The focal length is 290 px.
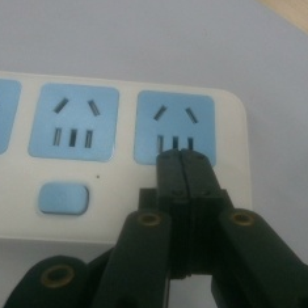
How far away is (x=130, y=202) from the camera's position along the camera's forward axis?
0.110m

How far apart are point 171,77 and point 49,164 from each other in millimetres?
88

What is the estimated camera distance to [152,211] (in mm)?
75

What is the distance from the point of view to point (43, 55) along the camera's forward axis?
16.4cm

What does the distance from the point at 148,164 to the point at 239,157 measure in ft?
0.127

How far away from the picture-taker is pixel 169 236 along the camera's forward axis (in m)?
0.066

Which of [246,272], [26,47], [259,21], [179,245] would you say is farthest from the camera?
[259,21]

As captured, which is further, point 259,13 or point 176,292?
point 259,13

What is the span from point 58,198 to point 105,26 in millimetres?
117

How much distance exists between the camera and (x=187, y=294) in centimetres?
12.7

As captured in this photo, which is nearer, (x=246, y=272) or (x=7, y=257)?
(x=246, y=272)

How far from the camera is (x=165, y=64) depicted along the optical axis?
168mm

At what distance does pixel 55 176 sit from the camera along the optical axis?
0.364 ft

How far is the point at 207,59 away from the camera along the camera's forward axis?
0.172 meters

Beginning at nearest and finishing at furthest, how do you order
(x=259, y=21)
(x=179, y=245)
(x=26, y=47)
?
(x=179, y=245) < (x=26, y=47) < (x=259, y=21)

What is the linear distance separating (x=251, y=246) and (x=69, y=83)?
0.101m

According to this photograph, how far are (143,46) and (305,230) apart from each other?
135mm

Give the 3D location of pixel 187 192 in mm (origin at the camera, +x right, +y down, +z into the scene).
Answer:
(9, 11, 80)

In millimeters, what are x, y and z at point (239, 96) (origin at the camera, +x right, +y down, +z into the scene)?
(49, -33, 165)

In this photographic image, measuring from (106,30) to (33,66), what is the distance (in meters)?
0.049

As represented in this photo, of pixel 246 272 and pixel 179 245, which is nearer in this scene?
pixel 246 272

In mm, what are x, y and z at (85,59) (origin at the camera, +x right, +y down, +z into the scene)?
(-40, -55, 165)

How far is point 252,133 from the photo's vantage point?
0.158m
